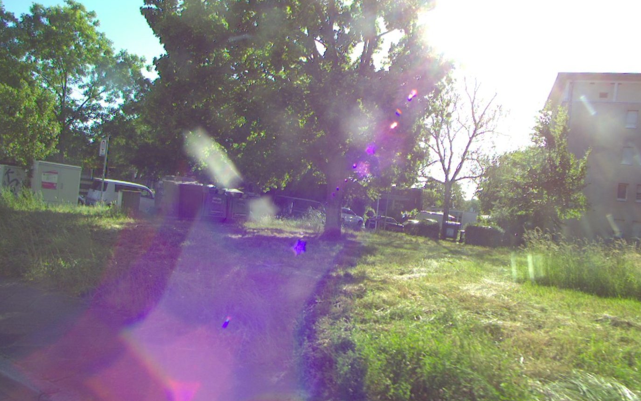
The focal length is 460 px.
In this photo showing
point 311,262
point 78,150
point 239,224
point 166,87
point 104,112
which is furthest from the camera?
point 78,150

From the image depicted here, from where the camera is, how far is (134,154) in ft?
104

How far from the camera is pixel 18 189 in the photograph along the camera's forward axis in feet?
48.5

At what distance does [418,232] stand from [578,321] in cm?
2740

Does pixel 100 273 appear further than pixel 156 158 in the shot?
No

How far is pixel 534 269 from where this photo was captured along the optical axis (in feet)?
34.8

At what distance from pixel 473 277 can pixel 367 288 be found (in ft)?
14.4

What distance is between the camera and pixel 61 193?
15505mm

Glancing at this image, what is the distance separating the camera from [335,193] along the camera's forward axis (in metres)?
15.8

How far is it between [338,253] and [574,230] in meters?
30.6

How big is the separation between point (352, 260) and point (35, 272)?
6.96m

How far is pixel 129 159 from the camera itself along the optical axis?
102ft

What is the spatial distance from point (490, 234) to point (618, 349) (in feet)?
91.5

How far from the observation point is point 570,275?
1039 cm

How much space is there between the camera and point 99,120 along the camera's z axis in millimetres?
28532

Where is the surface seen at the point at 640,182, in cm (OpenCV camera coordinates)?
(2379, -125, 3468)

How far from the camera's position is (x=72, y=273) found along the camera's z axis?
19.9 ft

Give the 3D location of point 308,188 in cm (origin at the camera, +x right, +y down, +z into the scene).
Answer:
(-121, -110, 4579)

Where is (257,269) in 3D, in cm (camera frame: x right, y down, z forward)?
(-98, 103, 711)

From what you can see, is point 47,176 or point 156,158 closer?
point 47,176

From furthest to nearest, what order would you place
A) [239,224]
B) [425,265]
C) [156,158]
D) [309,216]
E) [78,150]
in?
1. [156,158]
2. [78,150]
3. [309,216]
4. [239,224]
5. [425,265]

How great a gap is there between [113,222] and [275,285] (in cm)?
802

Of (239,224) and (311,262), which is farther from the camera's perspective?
(239,224)
